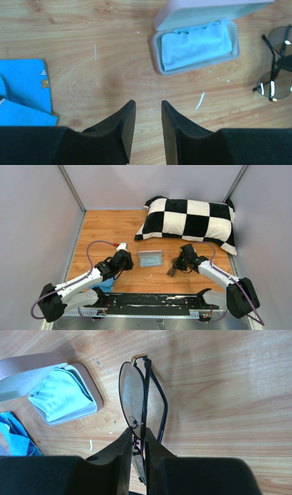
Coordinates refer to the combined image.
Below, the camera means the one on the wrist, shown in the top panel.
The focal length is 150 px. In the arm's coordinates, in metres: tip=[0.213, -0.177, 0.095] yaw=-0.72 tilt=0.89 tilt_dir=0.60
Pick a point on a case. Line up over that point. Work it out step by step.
Case: at (156, 55)
Spot straight below the gripper: (132, 94)
Offset right in the picture ≈ 0.035 m
Offset up in the picture ≈ 0.061 m
Picture right, in the arm's axes = (cos(yaw), sin(yaw)) = (cos(-0.72), sin(-0.72)) = (0.752, -0.659)
Picture up, in the arm's axes = (-sin(yaw), cos(yaw)) = (0.659, 0.752)
Move = offset right × picture right + offset up × picture up = 0.035 × (0.752, -0.659) + 0.061 × (0.659, 0.752) = (0.067, 0.023) m
Target = tip + move = (0.213, -0.177) + (0.067, 0.023) = (0.280, -0.154) m
Length of the move = √(0.067² + 0.023²) = 0.071 m
Already lined up (within 0.02 m)? 0.071 ≥ 0.02, so no
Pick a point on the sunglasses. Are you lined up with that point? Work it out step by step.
Sunglasses: at (277, 85)
Spot straight below the gripper: (132, 94)
Offset right in the picture ≈ 0.327 m
Offset up in the picture ≈ 0.015 m
Picture right, in the arm's axes = (cos(yaw), sin(yaw)) = (cos(-0.72), sin(-0.72)) = (0.752, -0.659)
Picture up, in the arm's axes = (-sin(yaw), cos(yaw)) = (0.659, 0.752)
Move = offset right × picture right + offset up × picture up = 0.327 × (0.752, -0.659) + 0.015 × (0.659, 0.752) = (0.256, -0.204) m
Target = tip + move = (0.213, -0.177) + (0.256, -0.204) = (0.469, -0.381) m
Length of the move = √(0.256² + (-0.204)²) = 0.327 m
Lined up (within 0.02 m)? 0.327 ≥ 0.02, so no
